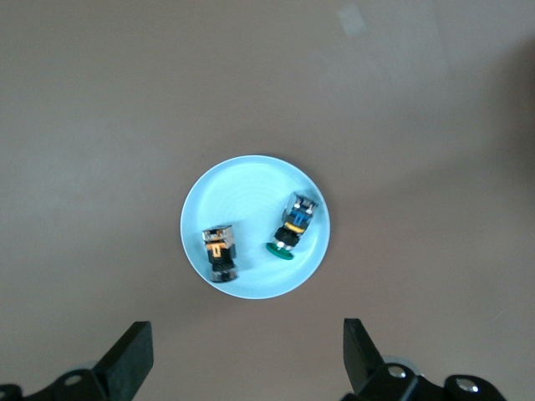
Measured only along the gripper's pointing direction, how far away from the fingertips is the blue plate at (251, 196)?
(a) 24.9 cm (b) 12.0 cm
(a)

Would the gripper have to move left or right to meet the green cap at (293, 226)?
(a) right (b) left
(a)

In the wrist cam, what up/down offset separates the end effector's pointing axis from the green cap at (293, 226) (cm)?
1.7 cm up

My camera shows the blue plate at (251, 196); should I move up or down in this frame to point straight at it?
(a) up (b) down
(a)

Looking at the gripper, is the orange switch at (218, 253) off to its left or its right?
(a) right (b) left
(b)

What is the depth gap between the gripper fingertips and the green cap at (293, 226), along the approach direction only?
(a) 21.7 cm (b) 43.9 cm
(a)

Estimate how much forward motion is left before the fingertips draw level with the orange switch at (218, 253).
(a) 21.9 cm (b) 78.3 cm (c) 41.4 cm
(a)

